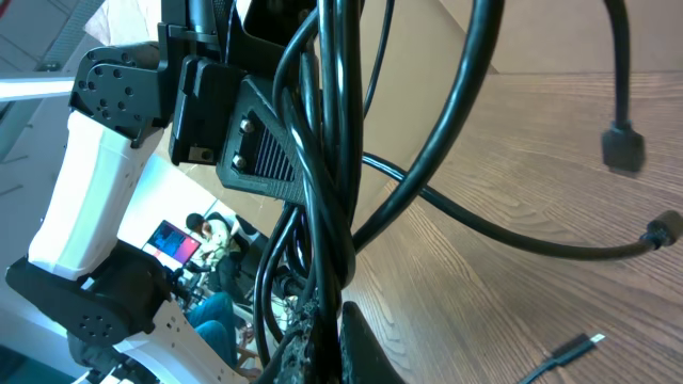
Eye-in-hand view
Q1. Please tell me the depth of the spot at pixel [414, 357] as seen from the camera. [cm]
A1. 50.7

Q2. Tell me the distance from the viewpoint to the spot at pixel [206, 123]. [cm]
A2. 19.7

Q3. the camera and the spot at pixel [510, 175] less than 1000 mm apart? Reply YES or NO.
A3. YES.

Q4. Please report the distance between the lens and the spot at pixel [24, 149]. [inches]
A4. 134.7

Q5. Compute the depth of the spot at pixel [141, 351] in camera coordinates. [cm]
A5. 39.4

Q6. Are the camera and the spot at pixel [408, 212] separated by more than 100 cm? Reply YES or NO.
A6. NO.

